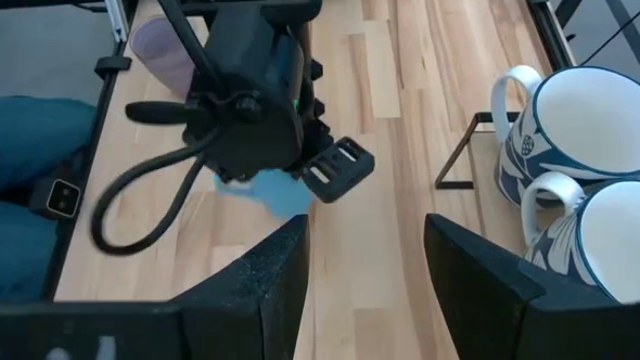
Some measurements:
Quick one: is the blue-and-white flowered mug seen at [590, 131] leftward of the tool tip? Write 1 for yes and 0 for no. 0
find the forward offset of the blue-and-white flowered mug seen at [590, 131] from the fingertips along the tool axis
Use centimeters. 12.8
